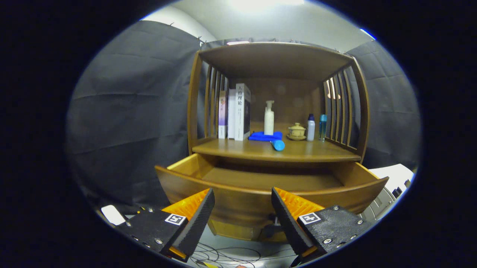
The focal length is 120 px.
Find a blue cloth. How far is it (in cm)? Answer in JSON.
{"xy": [257, 136], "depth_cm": 51.8}
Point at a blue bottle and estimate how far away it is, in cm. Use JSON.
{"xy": [323, 115], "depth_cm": 47.4}
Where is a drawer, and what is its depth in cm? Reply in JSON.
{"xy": [333, 183], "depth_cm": 29.7}
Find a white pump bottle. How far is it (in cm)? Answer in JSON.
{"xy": [269, 119], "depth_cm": 53.1}
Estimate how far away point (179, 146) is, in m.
0.961
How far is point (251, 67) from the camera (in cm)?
46.6
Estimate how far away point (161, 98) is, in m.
0.780
